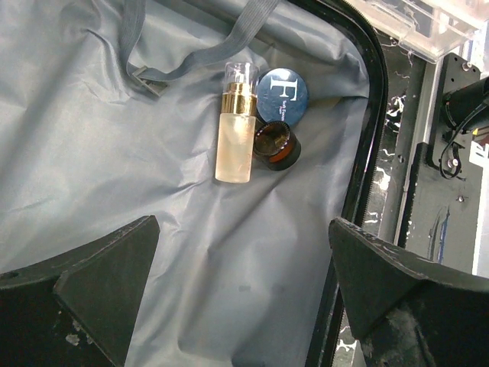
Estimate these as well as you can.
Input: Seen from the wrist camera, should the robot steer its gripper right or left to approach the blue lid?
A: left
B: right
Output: B
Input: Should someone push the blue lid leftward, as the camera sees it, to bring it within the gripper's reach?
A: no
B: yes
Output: B
